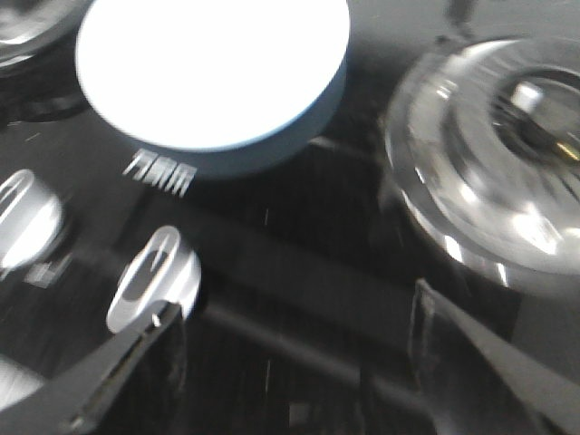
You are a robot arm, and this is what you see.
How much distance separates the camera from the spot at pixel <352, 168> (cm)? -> Somewhere near 27.1 centimetres.
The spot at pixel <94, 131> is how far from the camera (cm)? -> It's roughly 29.6 centimetres from the lens.
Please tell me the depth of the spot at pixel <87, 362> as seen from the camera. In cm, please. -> Somewhere near 8.4 centimetres.
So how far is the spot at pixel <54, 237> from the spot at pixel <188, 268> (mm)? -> roughly 95 millimetres
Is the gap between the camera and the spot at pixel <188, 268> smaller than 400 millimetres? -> Yes.
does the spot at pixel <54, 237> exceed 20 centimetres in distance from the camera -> Yes.
